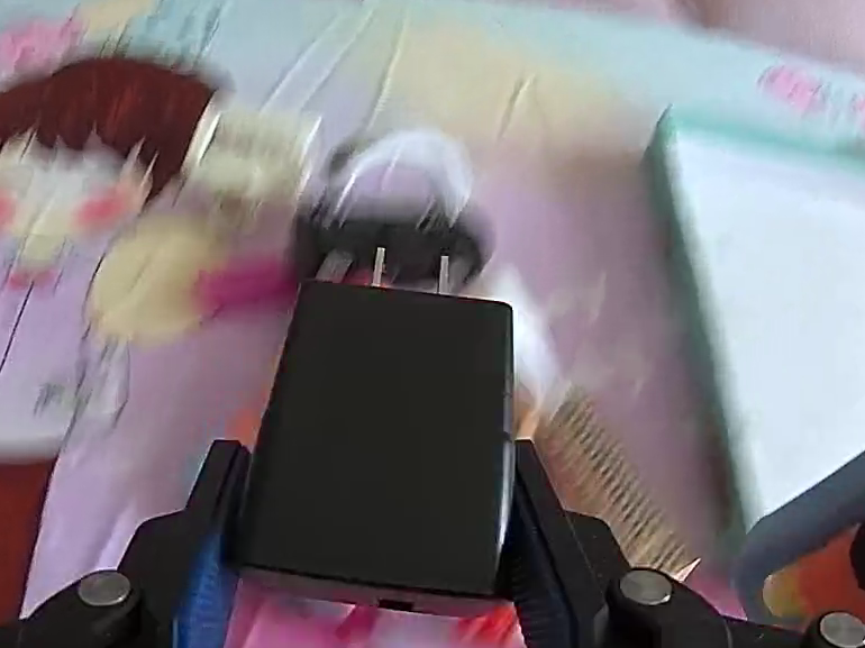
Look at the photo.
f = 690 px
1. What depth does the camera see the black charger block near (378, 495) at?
around 9.6 centimetres
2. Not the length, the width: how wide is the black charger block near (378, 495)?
around 3.8 centimetres
